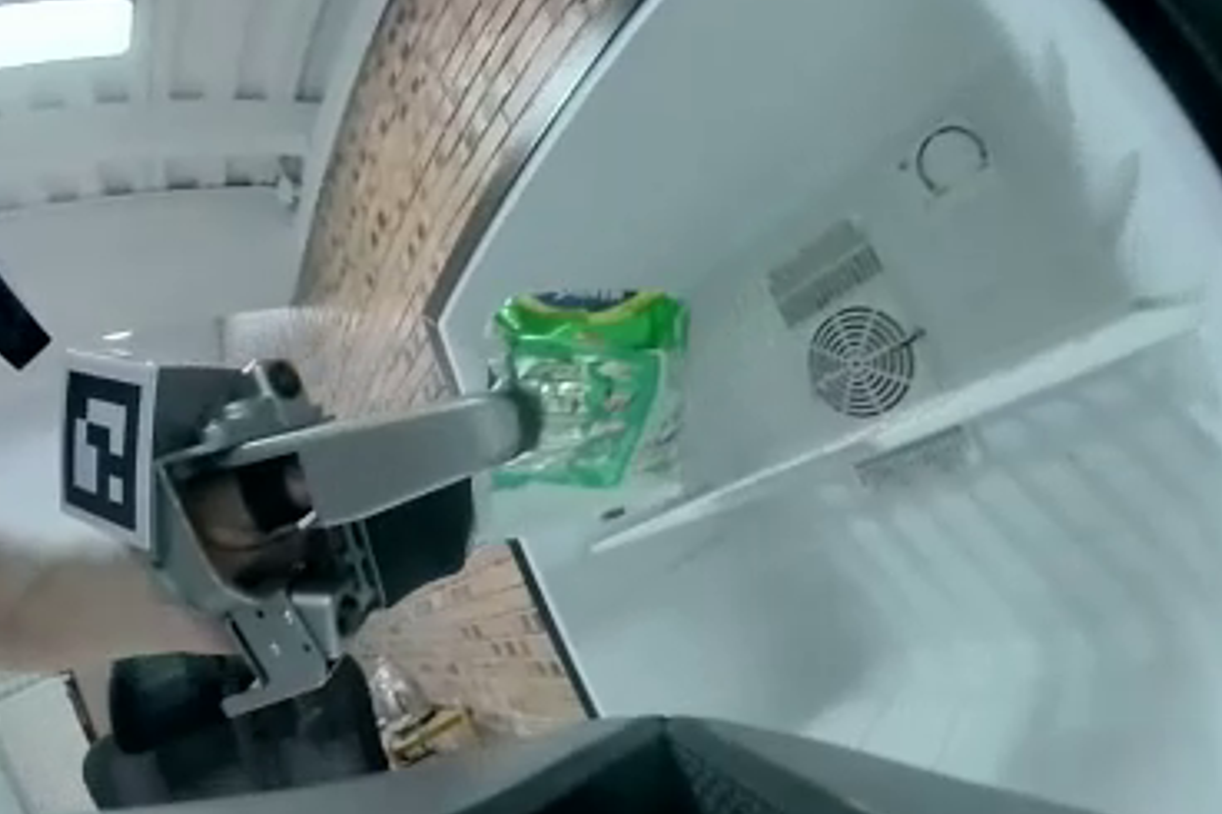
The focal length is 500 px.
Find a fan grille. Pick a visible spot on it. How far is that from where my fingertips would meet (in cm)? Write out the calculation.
Where the fingertips would meet: at (641, 689), depth ~ 10.7 cm
Fan grille: at (858, 350), depth ~ 34.1 cm
Forward = object depth - fingertip depth = 34.1 - 10.7 = 23.4 cm
Right of the fingertips ~ 14.0 cm
Down from the fingertips ~ -12.7 cm
Total distance = sqrt(forward**2 + right**2 + down**2) = sqrt(23.4**2 + 14.0**2 + (-12.7)**2) = 30.1 cm
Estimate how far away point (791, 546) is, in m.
0.43
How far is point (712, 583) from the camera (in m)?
0.41
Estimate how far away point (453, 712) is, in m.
1.27
